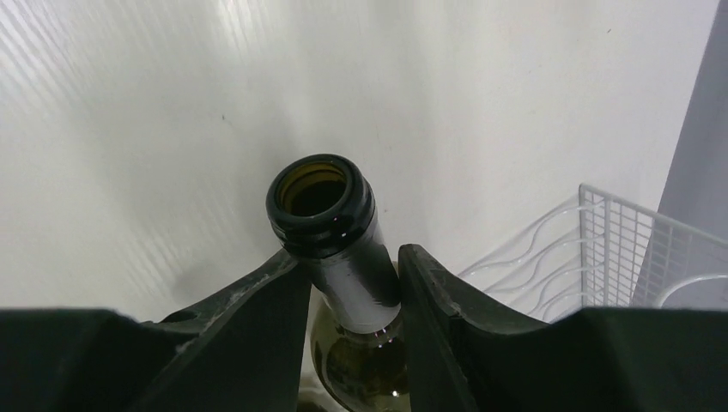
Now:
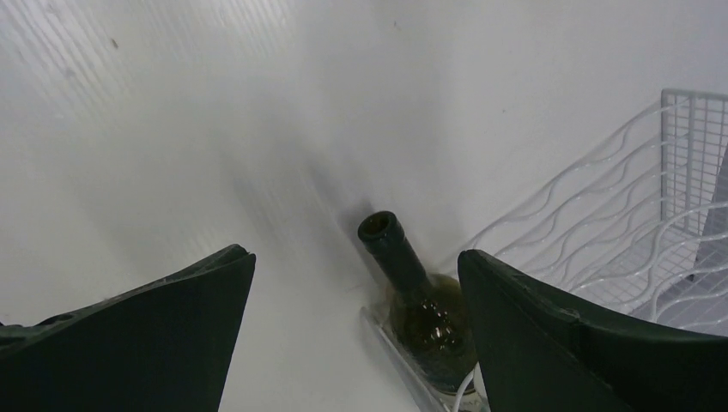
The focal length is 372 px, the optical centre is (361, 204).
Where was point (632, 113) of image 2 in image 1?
[545, 210]
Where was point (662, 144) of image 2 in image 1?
[580, 241]
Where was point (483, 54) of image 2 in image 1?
[353, 152]
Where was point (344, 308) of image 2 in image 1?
out of view
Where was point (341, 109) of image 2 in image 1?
[154, 215]
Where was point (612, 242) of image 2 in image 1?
hidden
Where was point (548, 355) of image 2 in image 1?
on the gripper
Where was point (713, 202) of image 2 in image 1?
[636, 290]
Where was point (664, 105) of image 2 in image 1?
[581, 200]
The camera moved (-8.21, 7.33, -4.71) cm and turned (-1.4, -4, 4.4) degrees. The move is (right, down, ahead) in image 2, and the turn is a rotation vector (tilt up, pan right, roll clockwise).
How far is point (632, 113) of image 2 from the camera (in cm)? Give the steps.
In image 1: (545, 210)
Lens distortion: small
Without the rotation = (545, 210) rotated by (1.4, 4, -4.4) degrees = (578, 185)
Shift in y = 185 - 113 = 72 px
Pixels from centre = 185 - 204 = -19 px
Depth = (focal length * move down - pixels from centre * move ahead) / shift = (372 * 7.33 - (-19) * (-4.71)) / 72 = (2726.76 - 89.49) / 72 = 2637.27 / 72 = 36.6 cm
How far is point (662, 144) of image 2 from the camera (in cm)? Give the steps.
In image 1: (580, 241)
Lens distortion: small
Without the rotation = (580, 241) rotated by (1.4, 4, -4.4) degrees = (618, 215)
Shift in y = 215 - 144 = 71 px
Pixels from centre = 215 - 204 = 11 px
Depth = (focal length * move down - pixels from centre * move ahead) / shift = (372 * 7.33 - 11 * (-4.71)) / 71 = (2726.76 - (-51.81)) / 71 = 2778.57 / 71 = 39.1 cm
